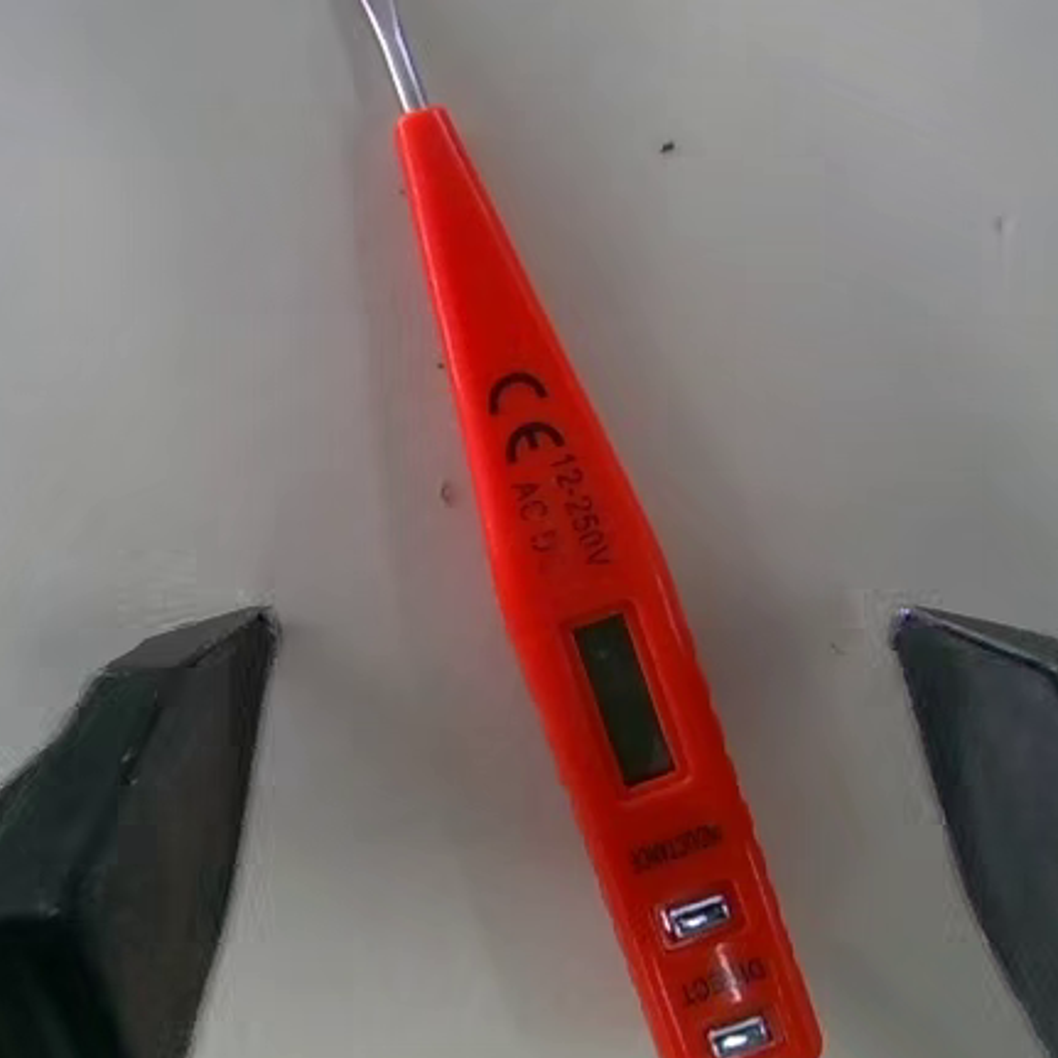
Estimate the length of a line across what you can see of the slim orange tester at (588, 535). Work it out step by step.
Physical span ~ 1.5 cm
Opposite edges: (495, 567), (642, 518)
Span in the image = sqrt((642 - 495)**2 + (567 - 518)**2) = 155 px
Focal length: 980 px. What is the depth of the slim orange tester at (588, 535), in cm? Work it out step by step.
Depth = focal length * physical span / span in the image = 980 * 1.5 / 155 = 9.5 cm
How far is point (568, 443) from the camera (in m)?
0.090
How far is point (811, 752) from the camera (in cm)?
9.9
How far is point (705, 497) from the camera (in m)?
0.096
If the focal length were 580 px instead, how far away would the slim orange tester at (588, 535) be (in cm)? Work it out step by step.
Depth = focal length * physical span / span in the image = 580 * 1.5 / 155 = 5.6 cm
